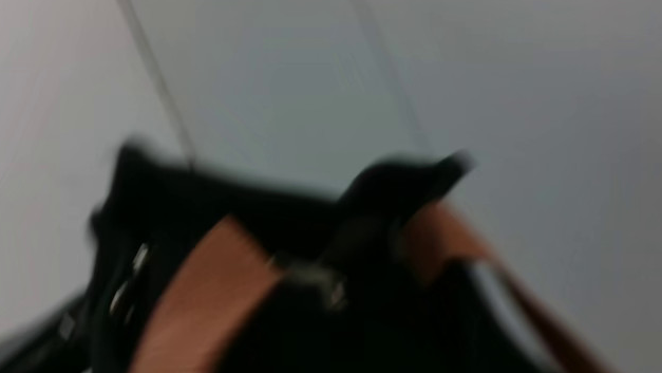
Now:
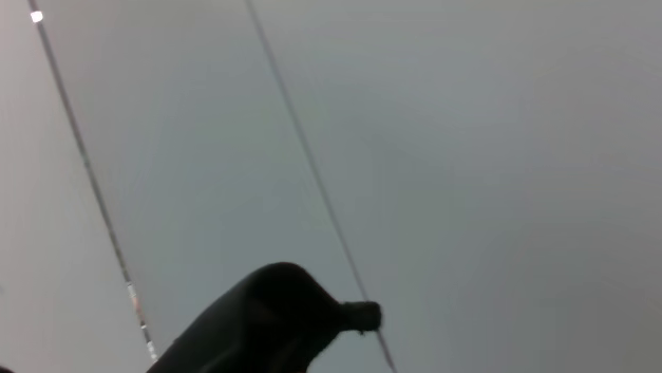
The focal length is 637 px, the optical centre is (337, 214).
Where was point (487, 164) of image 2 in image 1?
[573, 56]
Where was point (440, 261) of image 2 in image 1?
[514, 169]
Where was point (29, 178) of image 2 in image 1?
[83, 86]
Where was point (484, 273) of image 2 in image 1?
[564, 182]
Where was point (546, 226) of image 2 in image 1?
[641, 128]
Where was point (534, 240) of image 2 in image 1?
[626, 144]
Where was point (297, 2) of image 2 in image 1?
out of view
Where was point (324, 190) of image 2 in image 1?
[385, 92]
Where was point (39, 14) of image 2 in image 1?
out of view
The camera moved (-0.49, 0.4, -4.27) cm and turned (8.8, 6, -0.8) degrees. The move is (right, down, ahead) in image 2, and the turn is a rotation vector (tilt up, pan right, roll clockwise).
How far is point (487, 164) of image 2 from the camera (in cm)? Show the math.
Match in image 1: (573, 56)
Lens distortion: small
Without the rotation = (573, 56) rotated by (-8.8, -6, 0.8) degrees = (496, 163)
Disparity in x = 496 - 487 = 9 px, too small to triangulate
Depth ≈ 52.6 cm
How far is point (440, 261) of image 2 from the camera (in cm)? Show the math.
Match in image 1: (514, 169)
Lens distortion: small
Without the rotation = (514, 169) rotated by (-8.8, -6, 0.8) degrees = (444, 269)
Disparity in y = 269 - 261 = 8 px, too small to triangulate
Depth ≈ 56.2 cm
